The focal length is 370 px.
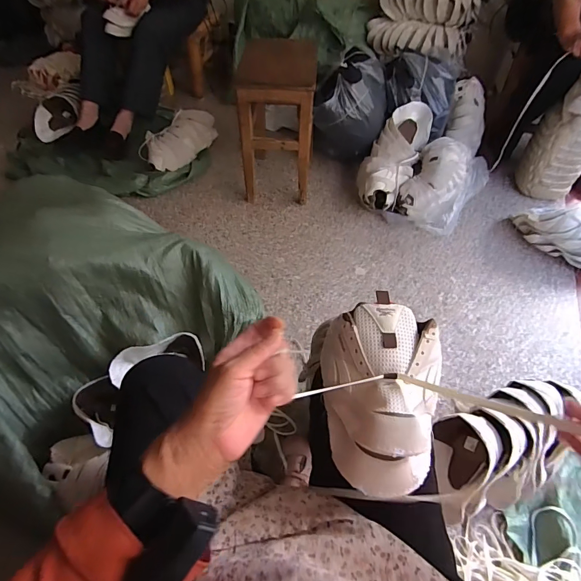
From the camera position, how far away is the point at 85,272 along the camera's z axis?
0.774 m

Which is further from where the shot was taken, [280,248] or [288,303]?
[280,248]

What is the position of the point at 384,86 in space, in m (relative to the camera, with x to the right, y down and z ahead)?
(0.338, -0.733, 1.331)

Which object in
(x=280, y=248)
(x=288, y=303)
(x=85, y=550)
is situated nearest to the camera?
(x=85, y=550)

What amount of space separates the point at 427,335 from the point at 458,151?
1.087 metres

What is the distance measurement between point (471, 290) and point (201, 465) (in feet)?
3.363

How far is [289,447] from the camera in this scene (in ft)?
2.601

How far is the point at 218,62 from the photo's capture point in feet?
5.874

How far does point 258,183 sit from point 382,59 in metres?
0.812

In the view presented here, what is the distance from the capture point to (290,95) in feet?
3.451

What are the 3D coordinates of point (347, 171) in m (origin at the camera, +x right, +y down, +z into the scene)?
(0.230, -0.478, 1.491)

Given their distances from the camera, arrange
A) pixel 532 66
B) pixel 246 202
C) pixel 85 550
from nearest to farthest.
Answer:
1. pixel 85 550
2. pixel 246 202
3. pixel 532 66

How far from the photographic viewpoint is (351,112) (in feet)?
4.053

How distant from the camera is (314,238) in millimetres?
1218

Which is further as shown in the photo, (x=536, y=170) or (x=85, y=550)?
(x=536, y=170)

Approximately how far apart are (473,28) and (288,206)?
125.0 centimetres

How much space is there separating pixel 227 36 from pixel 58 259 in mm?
1586

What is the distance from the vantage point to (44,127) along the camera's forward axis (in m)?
1.448

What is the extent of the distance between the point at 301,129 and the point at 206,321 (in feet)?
2.118

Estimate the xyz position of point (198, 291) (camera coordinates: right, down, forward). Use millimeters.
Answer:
(-216, 3, 871)

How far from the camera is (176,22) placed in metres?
1.479

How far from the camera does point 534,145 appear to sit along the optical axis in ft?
4.307

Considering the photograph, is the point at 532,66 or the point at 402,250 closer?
the point at 402,250
